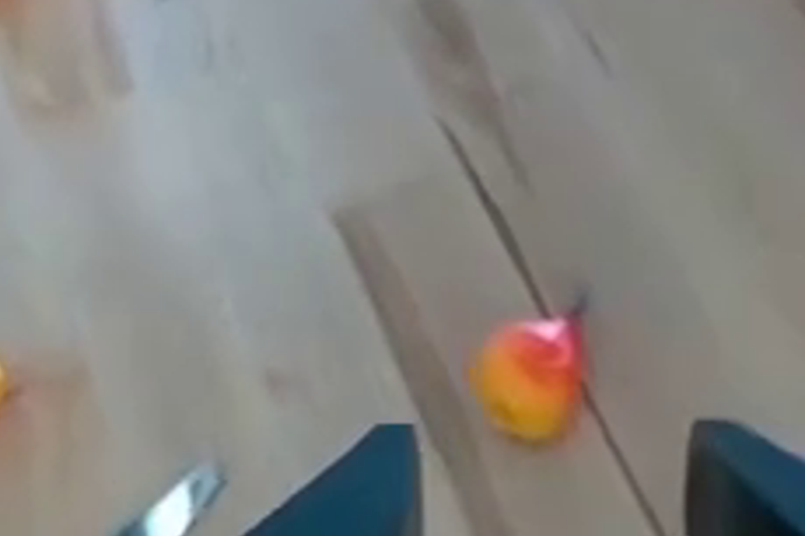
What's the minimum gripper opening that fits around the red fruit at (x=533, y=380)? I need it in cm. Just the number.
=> 3.0
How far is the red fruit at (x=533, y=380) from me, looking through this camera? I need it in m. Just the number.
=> 0.302
